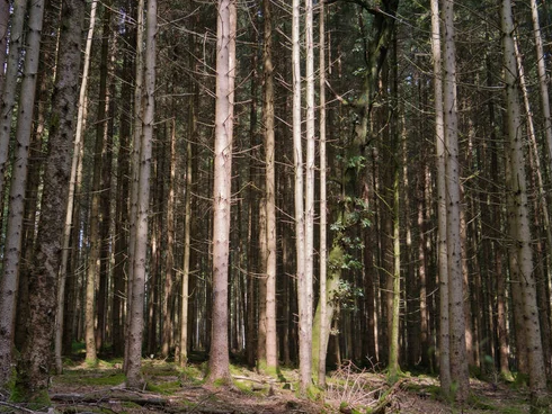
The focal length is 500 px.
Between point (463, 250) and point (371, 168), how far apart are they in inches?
263

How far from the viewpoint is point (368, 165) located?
2119 cm

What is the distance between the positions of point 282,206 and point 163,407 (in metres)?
16.1

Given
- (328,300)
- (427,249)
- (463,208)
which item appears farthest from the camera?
(427,249)

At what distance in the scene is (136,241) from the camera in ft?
30.2

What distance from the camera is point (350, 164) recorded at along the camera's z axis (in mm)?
12988

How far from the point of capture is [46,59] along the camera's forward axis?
1354cm

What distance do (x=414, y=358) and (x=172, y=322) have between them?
424 inches

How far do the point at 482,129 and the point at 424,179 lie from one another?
374cm

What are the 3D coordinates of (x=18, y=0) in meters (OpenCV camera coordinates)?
(-4.23, -3.40, 8.13)

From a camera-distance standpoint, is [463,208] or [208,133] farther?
[208,133]

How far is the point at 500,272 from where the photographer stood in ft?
60.4

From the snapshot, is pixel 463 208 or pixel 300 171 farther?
pixel 463 208

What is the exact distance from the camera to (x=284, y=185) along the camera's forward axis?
23.7 meters

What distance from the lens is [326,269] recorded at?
40.0 ft

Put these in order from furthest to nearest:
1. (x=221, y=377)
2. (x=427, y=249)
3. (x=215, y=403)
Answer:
(x=427, y=249) → (x=221, y=377) → (x=215, y=403)

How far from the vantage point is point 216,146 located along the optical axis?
1038 centimetres

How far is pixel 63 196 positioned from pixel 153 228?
1861cm

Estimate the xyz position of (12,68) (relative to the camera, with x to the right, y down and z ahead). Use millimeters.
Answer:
(-4378, -2315, 8220)

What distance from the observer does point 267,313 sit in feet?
43.1

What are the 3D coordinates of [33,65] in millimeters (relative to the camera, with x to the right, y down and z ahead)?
(-3693, -2150, 7517)

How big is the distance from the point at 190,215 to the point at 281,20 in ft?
26.0
